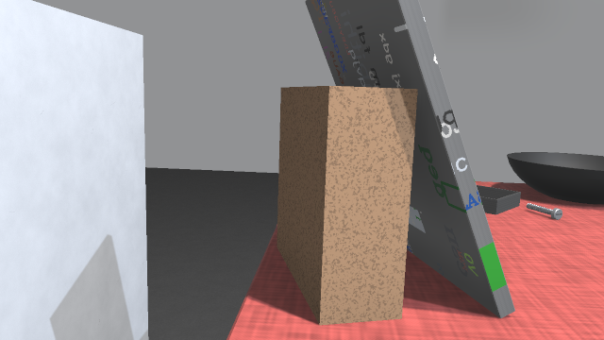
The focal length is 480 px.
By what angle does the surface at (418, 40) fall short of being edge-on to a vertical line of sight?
0°.
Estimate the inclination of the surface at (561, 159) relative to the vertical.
25°.
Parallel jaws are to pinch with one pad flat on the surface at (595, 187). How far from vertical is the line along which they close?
51°.
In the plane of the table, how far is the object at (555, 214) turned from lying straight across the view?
70°.
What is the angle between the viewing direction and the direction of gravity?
81°.
